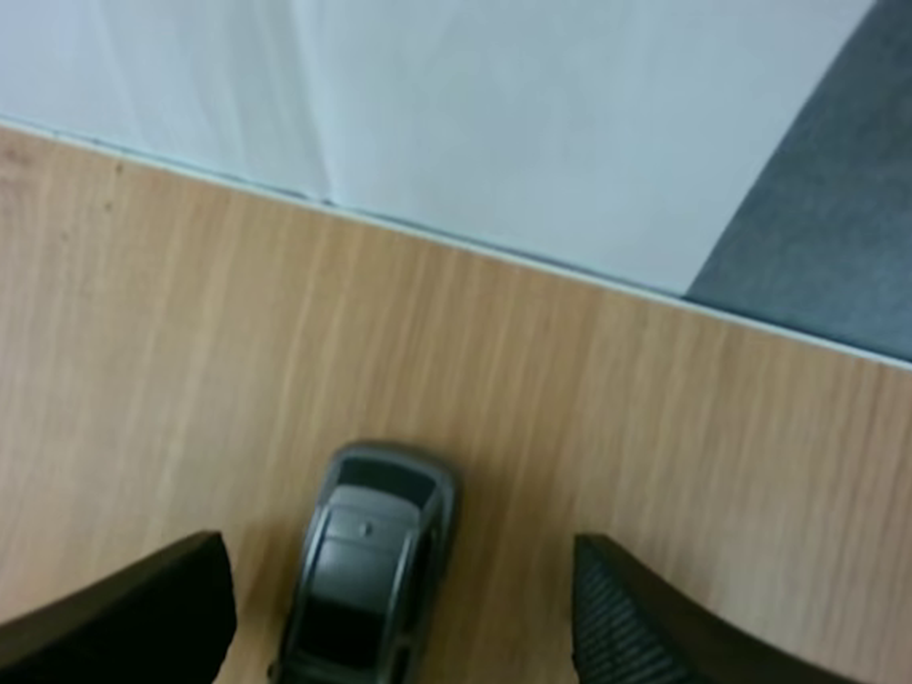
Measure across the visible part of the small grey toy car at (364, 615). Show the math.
Real size ≈ 2.3 cm
Edges: (294, 597), (425, 631)
Apparent size = sqrt((425 - 294)^2 + (631 - 597)^2) = 135 px
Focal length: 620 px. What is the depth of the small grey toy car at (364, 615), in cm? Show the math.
Distance from the camera = focal length * real size / apparent size = 620 * 2.3 / 135 = 10.6 cm
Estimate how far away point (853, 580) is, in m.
0.111
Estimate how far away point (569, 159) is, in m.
0.105
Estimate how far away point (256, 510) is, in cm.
11.7
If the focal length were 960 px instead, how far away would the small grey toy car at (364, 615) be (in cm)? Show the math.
Distance from the camera = focal length * real size / apparent size = 960 * 2.3 / 135 = 16.4 cm
